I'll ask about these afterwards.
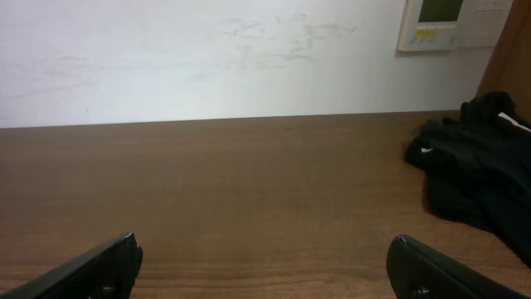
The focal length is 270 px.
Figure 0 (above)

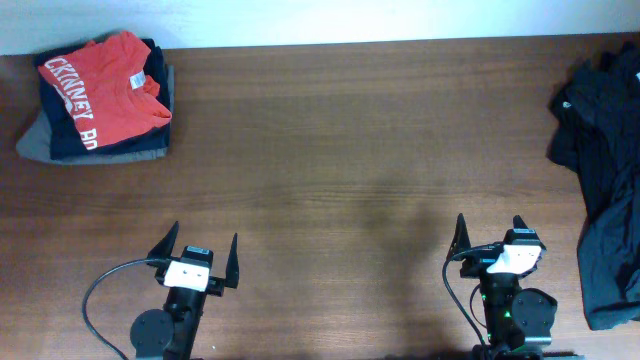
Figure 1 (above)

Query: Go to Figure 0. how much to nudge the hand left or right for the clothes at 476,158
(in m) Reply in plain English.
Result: Probably 0.314m to the right.
